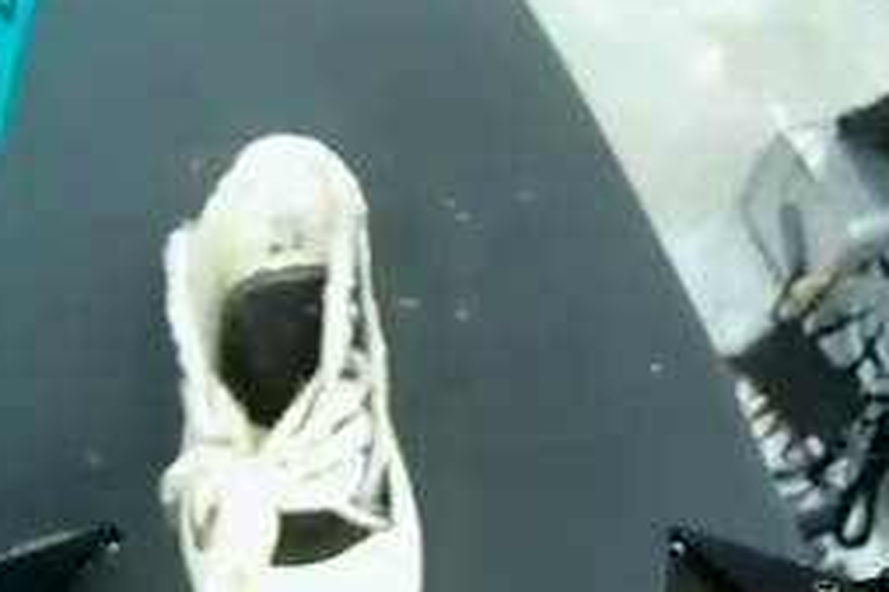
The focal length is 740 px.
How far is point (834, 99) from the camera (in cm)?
153.2
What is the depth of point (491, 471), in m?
0.332
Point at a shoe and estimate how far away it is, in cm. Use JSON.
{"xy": [288, 502], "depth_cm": 25.9}
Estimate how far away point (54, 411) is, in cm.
35.6
